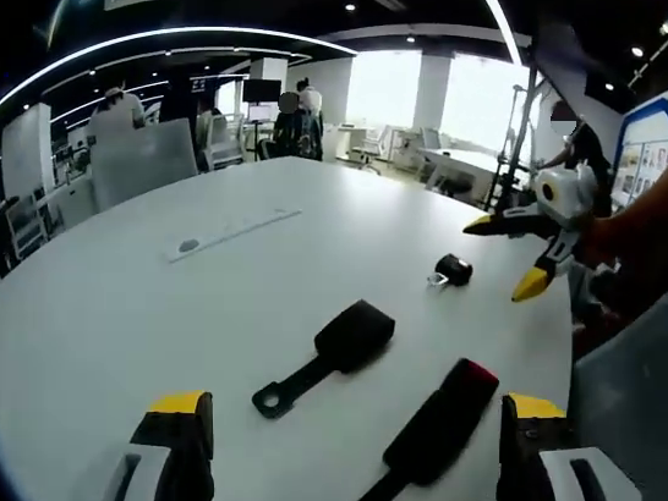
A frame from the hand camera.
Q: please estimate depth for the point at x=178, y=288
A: around 32.5 cm
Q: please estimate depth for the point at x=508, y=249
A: around 47.3 cm
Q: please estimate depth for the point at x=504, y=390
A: around 19.9 cm
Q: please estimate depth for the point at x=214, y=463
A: around 14.0 cm
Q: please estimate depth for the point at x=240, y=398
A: around 19.8 cm
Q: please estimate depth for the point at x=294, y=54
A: around 447.3 cm
